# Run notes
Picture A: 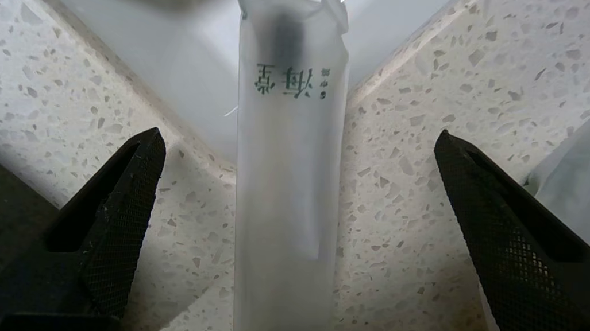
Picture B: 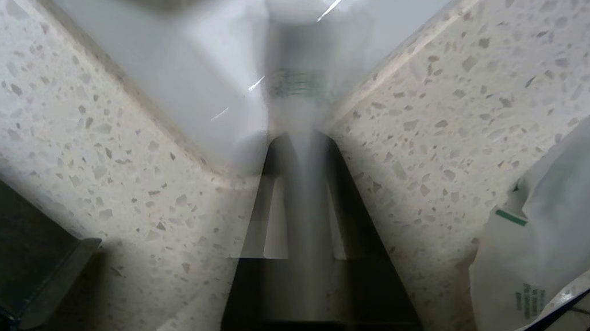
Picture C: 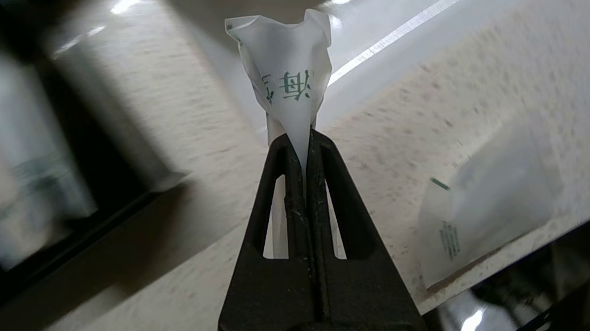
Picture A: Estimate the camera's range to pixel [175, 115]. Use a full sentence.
Pixel [175, 115] appears at a camera distance of 140 millimeters.

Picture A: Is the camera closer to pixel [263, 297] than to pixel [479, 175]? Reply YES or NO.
NO

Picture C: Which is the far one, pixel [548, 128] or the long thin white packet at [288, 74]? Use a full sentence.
Between pixel [548, 128] and the long thin white packet at [288, 74], the more distant from the lens is pixel [548, 128].

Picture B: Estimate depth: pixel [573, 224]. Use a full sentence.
Pixel [573, 224] is at a depth of 118 millimeters.

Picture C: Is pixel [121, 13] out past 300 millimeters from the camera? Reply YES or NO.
NO

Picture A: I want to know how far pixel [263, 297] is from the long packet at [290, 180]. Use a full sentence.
The Euclidean distance from pixel [263, 297] to the long packet at [290, 180] measures 51 millimeters.

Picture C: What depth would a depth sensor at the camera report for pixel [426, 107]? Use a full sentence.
Pixel [426, 107] is at a depth of 216 millimeters.

